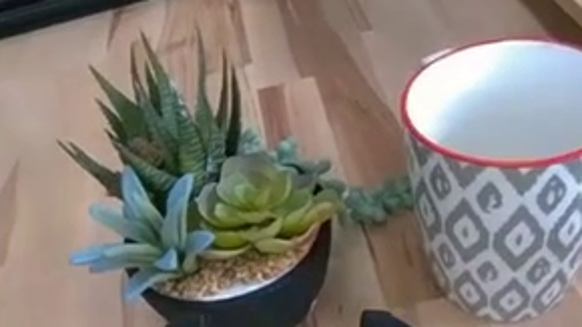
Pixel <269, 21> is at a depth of 0.59 m.
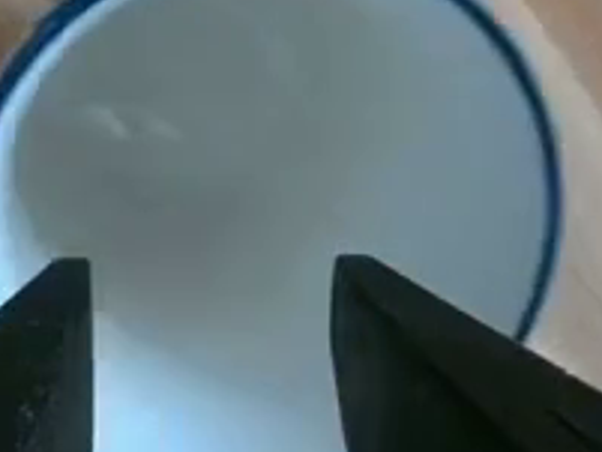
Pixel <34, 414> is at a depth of 0.07 m.
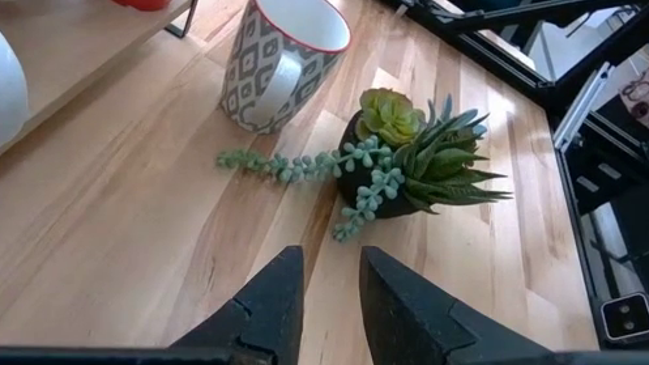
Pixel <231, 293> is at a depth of 0.28 m.
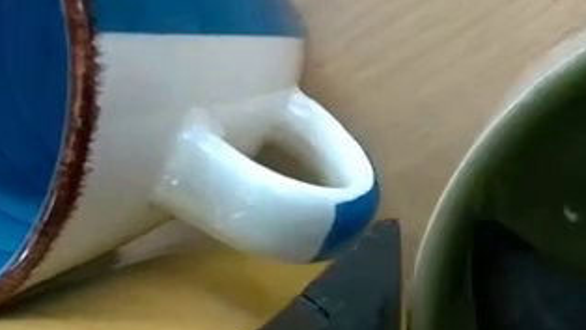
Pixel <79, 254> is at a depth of 0.10 m.
